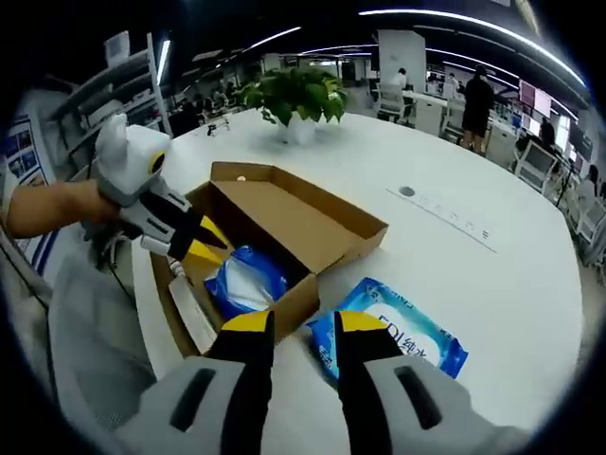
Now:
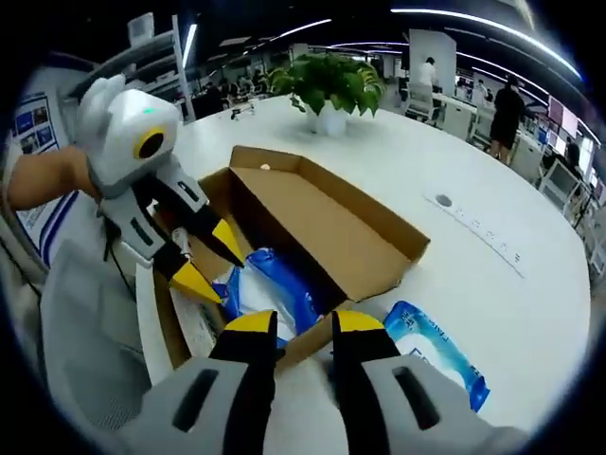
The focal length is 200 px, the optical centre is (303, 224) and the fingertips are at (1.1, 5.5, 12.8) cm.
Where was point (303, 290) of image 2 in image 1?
[279, 275]
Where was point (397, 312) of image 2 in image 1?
[362, 287]
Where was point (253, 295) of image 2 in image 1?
[238, 284]
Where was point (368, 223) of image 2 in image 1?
[331, 216]
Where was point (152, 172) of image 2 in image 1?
[149, 187]
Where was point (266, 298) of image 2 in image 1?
[249, 284]
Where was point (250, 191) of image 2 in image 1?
[229, 199]
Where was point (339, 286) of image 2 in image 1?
[304, 264]
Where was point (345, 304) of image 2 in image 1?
[308, 277]
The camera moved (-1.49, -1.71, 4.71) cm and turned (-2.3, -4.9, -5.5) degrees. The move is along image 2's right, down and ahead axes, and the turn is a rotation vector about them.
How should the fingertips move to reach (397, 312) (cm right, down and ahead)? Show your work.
Match in image 1: (362, 287)
Lens distortion: too large to triangulate
Estimated depth ≈ 17.2 cm
Right of the camera ≈ 9.5 cm
Down from the camera ≈ 8.9 cm
From the fingertips = (right, down, depth) - fingertips = (9.5, 8.9, 17.2) - (1.1, 5.5, 12.8) = (8.4, 3.4, 4.4) cm
Between the fingers? no
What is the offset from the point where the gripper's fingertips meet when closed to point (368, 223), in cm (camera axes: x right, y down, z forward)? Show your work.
Match in image 1: (331, 216)
Lens distortion: too large to triangulate
Estimated depth ≈ 29.5 cm
Right of the camera ≈ 10.0 cm
Down from the camera ≈ -0.1 cm
From the fingertips = (right, down, depth) - fingertips = (10.0, -0.1, 29.5) - (1.1, 5.5, 12.8) = (8.9, -5.6, 16.7) cm
Between the fingers? no
